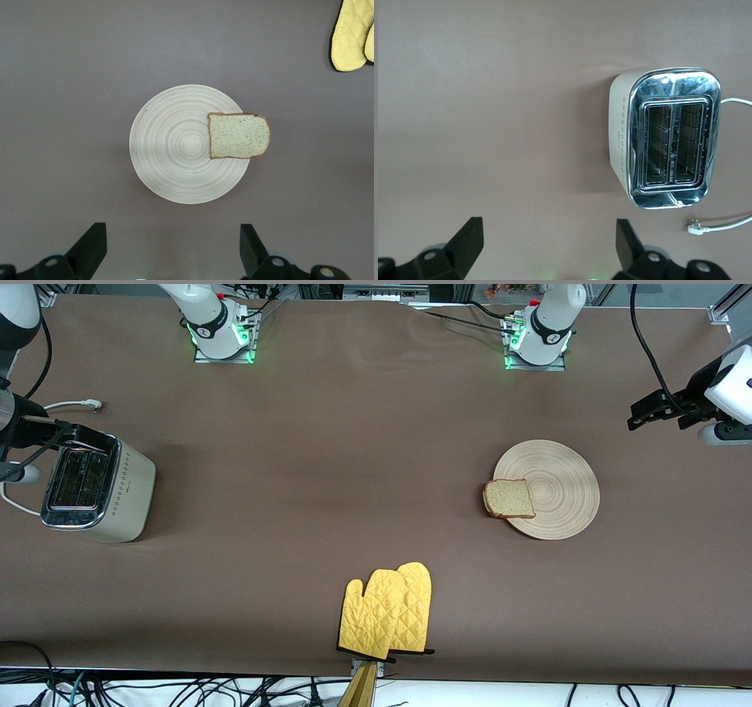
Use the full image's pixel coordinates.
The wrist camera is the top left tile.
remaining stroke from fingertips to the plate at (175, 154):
0.421 metres
